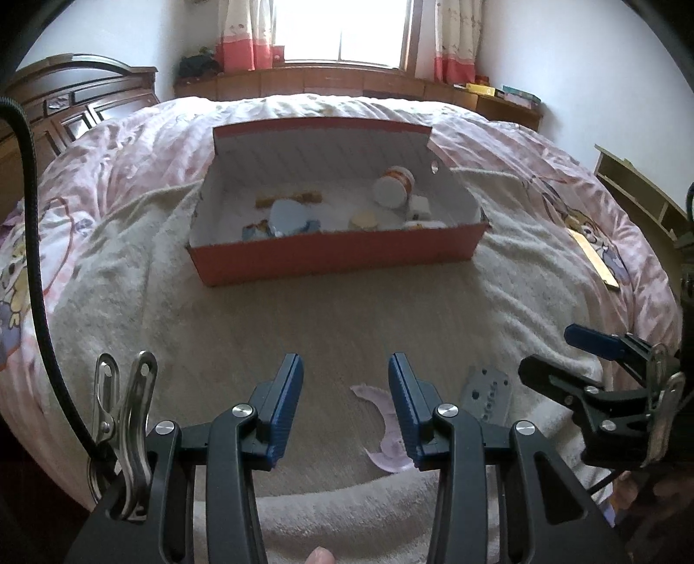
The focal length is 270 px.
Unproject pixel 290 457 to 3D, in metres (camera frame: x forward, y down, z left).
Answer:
(0.146, 0.106, 0.037)

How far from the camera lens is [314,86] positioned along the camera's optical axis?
176.1 cm

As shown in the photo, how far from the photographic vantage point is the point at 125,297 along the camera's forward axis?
18.7 cm

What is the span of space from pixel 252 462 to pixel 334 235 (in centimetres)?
16.6

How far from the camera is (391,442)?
156mm

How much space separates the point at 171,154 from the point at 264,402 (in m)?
0.510

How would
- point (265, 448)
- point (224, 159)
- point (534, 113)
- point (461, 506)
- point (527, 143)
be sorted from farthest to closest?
point (534, 113) → point (527, 143) → point (224, 159) → point (265, 448) → point (461, 506)

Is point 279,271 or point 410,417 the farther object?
point 279,271

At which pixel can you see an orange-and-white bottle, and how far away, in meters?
(394, 185), 0.277 meters

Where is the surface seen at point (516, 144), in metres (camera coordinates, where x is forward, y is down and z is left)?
(0.541, -0.404, -0.464)

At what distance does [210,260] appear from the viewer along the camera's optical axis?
0.193m

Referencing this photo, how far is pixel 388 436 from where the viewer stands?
158 millimetres

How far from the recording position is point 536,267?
274 mm

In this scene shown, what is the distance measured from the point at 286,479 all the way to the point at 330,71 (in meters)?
2.525

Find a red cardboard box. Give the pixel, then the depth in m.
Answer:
(338, 256), 0.222 m

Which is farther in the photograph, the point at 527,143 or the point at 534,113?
the point at 534,113

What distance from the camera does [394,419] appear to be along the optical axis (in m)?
0.166

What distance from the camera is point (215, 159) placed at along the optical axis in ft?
0.848

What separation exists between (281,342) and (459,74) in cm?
306.6

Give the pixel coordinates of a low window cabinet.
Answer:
(347, 85)

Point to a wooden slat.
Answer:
(592, 256)
